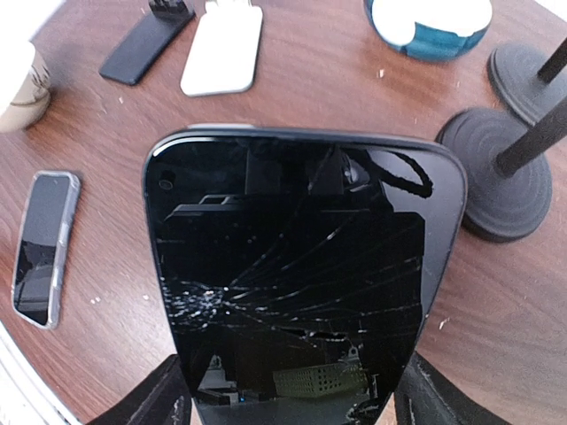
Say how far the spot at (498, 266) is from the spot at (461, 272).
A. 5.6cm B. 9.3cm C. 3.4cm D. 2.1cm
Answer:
C
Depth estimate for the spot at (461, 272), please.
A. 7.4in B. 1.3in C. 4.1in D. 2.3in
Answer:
A
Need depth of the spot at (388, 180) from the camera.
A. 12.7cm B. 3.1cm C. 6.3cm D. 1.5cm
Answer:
C
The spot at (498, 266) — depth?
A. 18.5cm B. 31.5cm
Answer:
A
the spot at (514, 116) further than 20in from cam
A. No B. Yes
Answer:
A
